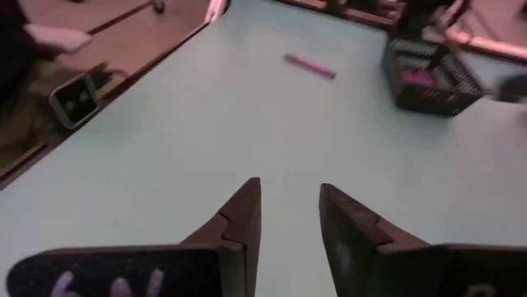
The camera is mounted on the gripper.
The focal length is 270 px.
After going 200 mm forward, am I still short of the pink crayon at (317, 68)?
Yes.
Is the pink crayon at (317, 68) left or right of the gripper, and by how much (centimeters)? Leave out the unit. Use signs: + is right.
6.9
